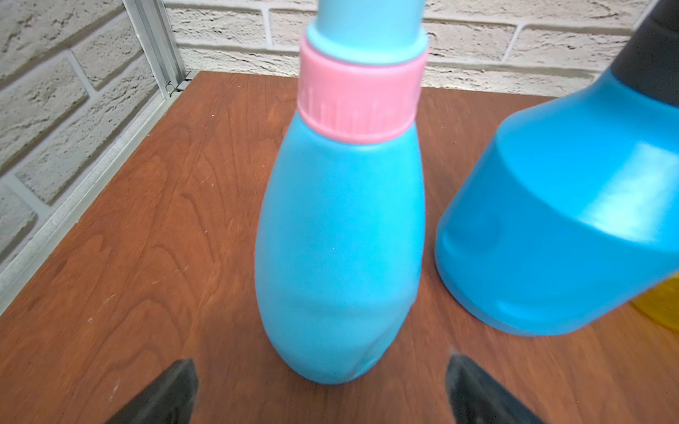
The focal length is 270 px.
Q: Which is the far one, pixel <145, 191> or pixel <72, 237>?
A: pixel <145, 191>
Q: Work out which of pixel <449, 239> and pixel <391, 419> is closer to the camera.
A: Pixel <391, 419> is nearer the lens.
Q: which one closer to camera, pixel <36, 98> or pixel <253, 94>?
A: Pixel <36, 98> is closest.
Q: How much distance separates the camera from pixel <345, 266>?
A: 0.079 meters or so.
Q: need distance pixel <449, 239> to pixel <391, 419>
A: Close to 0.101 meters.
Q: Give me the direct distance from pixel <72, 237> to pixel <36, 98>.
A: 0.141 meters
